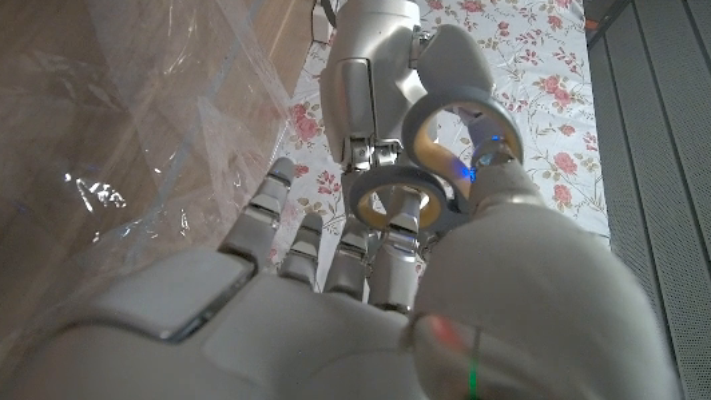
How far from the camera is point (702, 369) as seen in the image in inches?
37.85

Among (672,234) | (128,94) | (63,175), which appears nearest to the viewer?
(63,175)

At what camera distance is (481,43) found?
3.017 feet

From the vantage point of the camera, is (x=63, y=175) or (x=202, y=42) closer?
(x=63, y=175)

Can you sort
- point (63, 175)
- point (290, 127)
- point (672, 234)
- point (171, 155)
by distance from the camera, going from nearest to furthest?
point (63, 175)
point (171, 155)
point (290, 127)
point (672, 234)

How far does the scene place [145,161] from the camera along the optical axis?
321 millimetres

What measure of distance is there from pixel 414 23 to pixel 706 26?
6.184 feet

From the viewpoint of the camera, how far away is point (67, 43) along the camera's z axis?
0.231 meters

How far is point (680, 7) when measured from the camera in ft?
4.549

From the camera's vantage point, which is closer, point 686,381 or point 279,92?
point 279,92

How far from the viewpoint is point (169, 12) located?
0.324 m

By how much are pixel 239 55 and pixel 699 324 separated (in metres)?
1.667

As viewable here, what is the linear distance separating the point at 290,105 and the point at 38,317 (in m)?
0.623

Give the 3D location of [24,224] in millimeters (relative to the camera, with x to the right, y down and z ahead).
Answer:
(-228, 17, 219)

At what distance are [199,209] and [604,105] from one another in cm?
217.4

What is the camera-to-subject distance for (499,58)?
2.961ft

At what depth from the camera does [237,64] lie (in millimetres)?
479

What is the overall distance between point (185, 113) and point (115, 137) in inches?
3.99

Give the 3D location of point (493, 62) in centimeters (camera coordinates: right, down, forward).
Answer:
(41.6, -37.7, 89.5)

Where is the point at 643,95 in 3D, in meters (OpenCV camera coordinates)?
(1.465, -0.486, 1.464)

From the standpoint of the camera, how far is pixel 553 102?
85.4 cm

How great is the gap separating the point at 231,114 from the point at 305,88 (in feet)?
1.184

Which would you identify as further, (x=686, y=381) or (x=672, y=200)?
(x=672, y=200)
